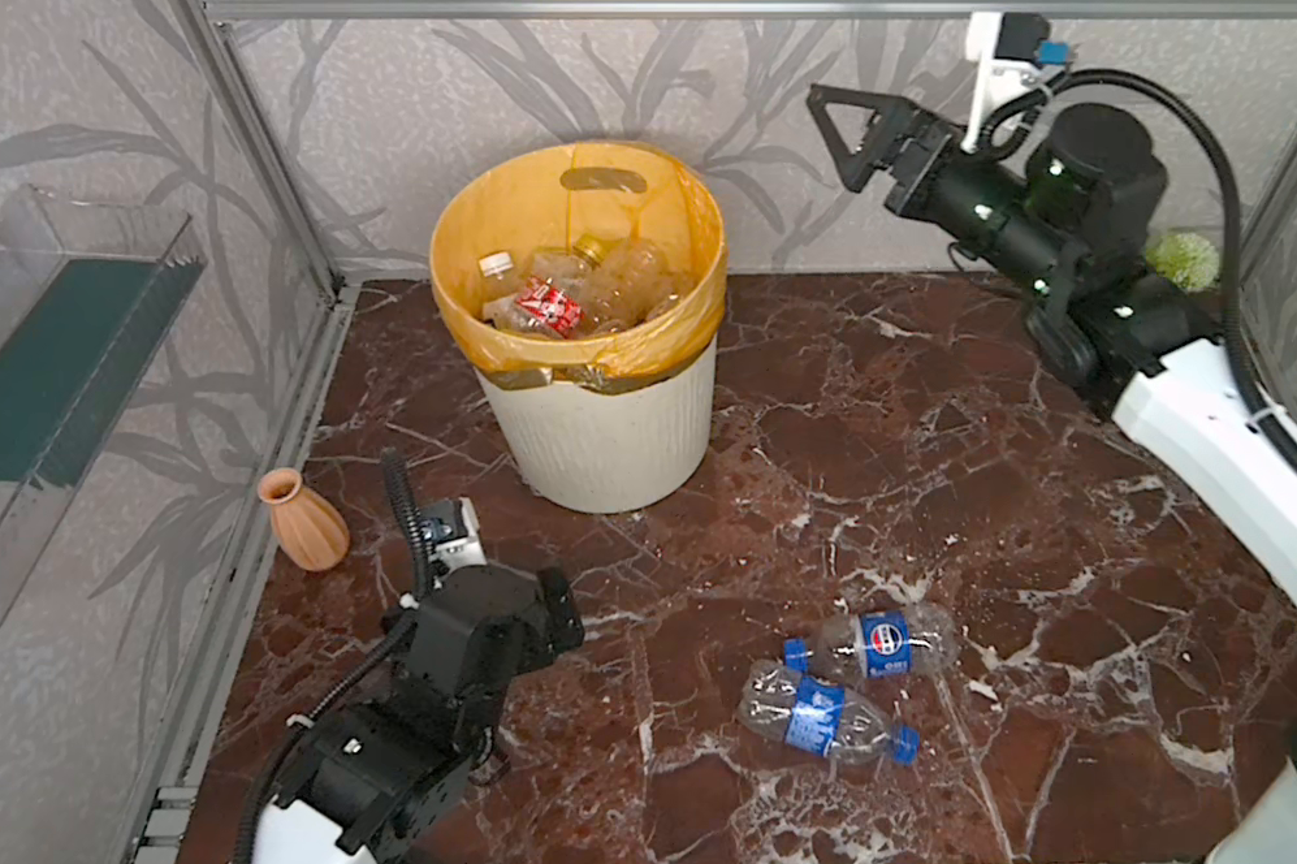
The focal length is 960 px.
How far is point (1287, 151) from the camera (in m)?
1.119
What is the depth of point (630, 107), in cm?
108.7
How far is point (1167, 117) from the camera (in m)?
0.625
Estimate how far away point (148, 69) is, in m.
0.918
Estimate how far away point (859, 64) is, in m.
1.047
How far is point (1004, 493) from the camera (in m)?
1.029
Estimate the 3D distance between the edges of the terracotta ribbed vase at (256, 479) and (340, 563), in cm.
11.4
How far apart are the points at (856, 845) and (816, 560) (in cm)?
26.9
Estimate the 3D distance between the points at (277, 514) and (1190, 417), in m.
0.786
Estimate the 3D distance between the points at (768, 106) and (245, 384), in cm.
68.1
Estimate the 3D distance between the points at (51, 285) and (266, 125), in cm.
35.2
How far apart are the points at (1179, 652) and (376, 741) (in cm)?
72.9
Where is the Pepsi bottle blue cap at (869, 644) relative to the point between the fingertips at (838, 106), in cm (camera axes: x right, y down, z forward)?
4.7, 43.5, 18.6
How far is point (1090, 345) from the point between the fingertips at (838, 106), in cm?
24.9
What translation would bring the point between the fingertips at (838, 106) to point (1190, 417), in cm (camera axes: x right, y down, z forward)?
17.5, 21.1, -15.9
